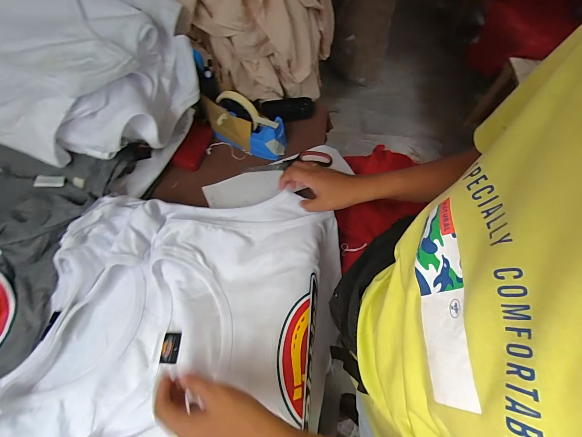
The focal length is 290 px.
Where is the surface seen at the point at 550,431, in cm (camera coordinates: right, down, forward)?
(12.5, 10.2, 13.8)

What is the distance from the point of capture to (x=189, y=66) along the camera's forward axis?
463 mm

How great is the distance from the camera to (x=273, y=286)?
447 mm

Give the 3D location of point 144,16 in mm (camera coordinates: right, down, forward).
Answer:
(-206, -285, 405)

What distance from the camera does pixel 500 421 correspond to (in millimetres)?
156

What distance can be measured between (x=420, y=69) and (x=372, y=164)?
1.32 meters

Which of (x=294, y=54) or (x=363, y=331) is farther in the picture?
(x=294, y=54)

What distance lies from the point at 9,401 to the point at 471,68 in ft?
7.46

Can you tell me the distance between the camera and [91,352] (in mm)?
393

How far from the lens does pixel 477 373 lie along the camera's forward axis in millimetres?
173

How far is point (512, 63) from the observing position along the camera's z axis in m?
1.36

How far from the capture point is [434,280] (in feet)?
0.76

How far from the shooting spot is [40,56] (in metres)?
0.36

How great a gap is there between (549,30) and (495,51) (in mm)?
262

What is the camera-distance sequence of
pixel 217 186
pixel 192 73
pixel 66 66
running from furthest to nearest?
pixel 217 186 > pixel 192 73 > pixel 66 66

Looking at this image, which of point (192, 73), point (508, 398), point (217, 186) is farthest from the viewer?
point (217, 186)

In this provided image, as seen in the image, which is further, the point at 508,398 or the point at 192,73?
the point at 192,73

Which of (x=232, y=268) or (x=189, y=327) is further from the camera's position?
(x=232, y=268)

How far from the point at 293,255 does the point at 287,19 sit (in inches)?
16.92

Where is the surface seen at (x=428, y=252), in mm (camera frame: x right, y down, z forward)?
(115, 29, 241)

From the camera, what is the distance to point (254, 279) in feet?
1.49

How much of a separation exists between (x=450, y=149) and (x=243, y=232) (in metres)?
1.53

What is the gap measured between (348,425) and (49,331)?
1.05 metres
